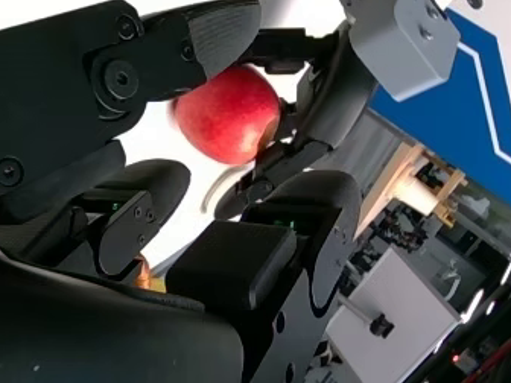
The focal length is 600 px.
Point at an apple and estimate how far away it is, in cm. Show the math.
Pixel: (228, 117)
Edges: (195, 148), (265, 78)
Span in pixels = sqrt((265 - 195)^2 + (148 - 78)^2) = 99 px
Real span: about 7.4 cm
Distance = focal length * real span / span in pixels = 600 * 7.4 / 99 = 44.8 cm
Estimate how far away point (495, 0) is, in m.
0.908
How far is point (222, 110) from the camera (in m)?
0.435
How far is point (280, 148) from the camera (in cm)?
44.4
